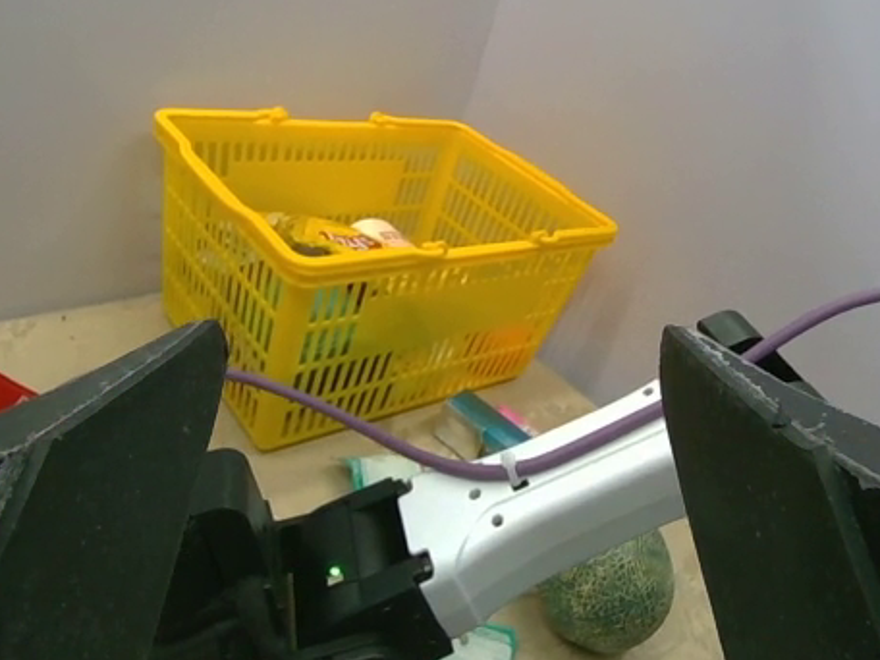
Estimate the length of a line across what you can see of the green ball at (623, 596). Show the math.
Physical span ≈ 10.6 cm
Opposite edges: (554, 630), (671, 574)
Apparent span = sqrt((671 - 554)^2 + (630 - 574)^2) = 130 px
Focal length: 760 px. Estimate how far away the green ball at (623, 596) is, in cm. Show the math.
Depth = focal length * physical span / apparent span = 760 * 10.6 / 130 = 62.0 cm
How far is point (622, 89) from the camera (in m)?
0.971
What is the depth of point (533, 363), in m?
1.027
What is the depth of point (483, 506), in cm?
34.8
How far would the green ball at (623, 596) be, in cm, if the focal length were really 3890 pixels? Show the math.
Depth = focal length * physical span / apparent span = 3890 * 10.6 / 130 = 317.2 cm
